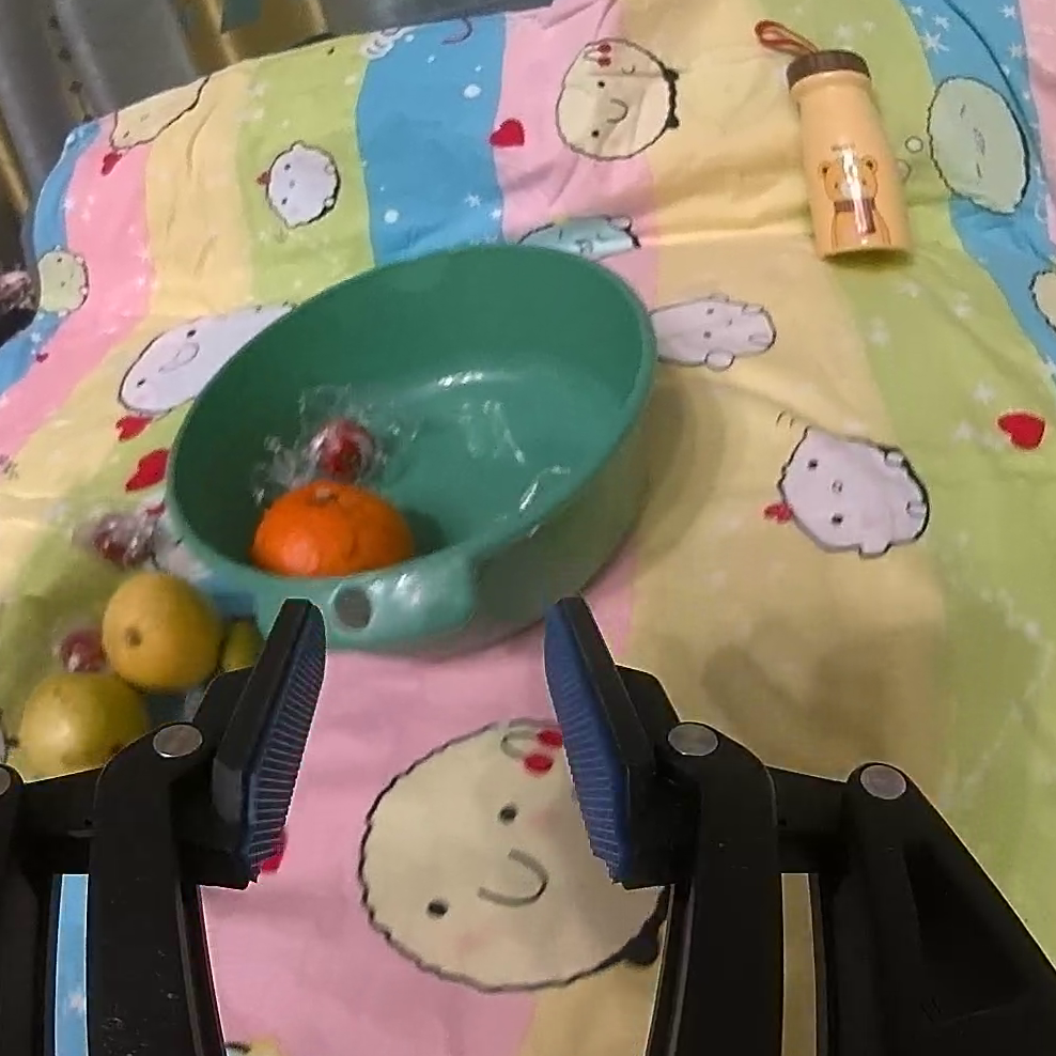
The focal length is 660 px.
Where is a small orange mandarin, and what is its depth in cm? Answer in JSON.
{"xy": [331, 533], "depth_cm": 24.0}
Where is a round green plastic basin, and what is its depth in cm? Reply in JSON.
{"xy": [580, 314], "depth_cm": 29.7}
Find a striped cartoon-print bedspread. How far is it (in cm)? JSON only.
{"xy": [922, 571], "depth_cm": 19.7}
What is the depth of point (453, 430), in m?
0.340
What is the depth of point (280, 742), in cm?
8.3
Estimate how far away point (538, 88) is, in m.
0.450
